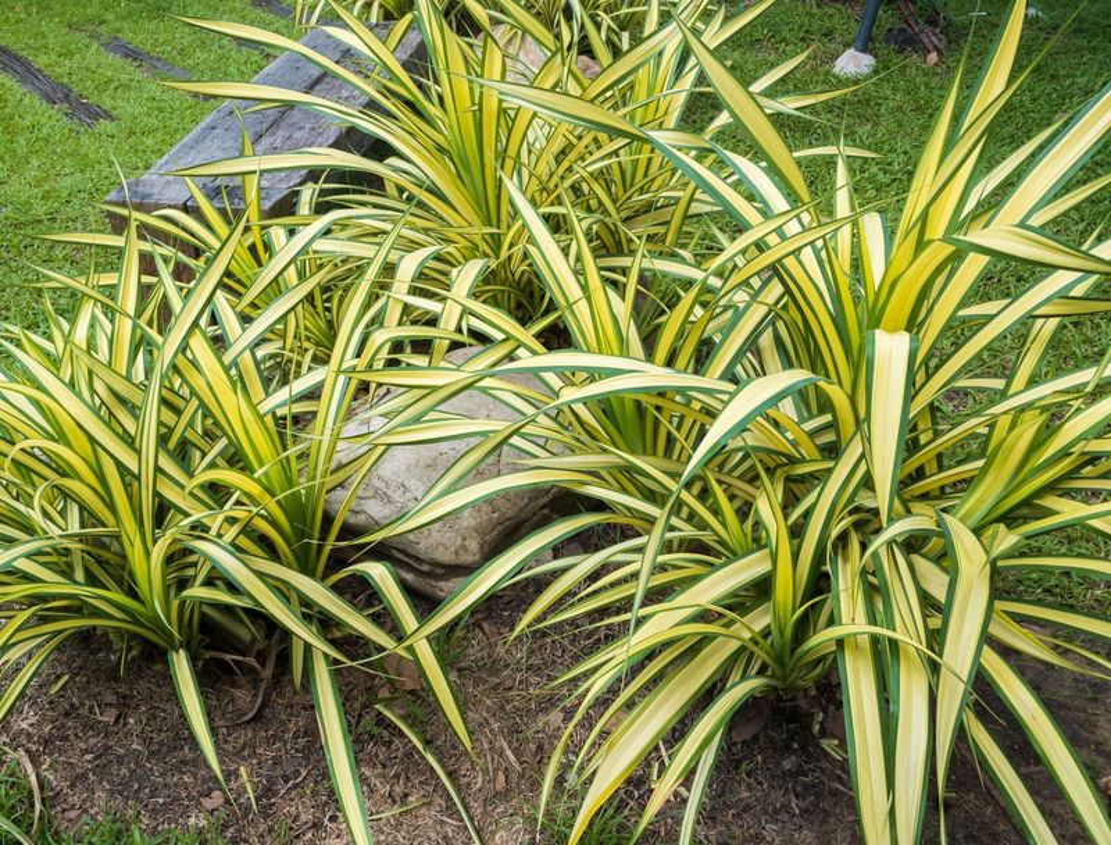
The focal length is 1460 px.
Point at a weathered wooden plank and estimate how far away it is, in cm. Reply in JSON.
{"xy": [264, 134], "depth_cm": 370.4}
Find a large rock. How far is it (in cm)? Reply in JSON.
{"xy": [414, 478], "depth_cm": 279.3}
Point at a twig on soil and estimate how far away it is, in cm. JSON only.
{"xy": [260, 692], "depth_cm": 268.3}
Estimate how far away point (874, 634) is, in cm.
228.8
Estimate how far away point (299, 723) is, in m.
2.679
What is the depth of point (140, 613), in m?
2.554
